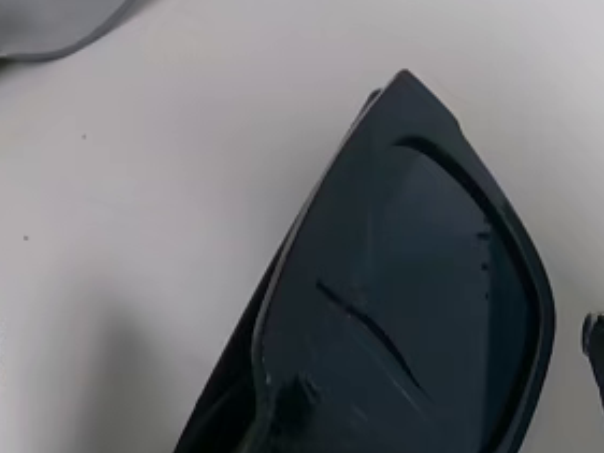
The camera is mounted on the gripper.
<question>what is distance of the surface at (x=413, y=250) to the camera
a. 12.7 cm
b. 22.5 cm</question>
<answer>a</answer>
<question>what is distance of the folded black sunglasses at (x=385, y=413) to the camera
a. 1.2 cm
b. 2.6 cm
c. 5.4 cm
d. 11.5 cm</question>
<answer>d</answer>
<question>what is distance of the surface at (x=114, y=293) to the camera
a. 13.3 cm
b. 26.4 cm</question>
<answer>a</answer>
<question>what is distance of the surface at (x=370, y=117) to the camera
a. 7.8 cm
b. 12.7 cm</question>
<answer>b</answer>
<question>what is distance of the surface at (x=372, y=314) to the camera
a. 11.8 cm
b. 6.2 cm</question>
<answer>a</answer>
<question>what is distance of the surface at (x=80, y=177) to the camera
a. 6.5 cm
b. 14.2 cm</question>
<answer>b</answer>
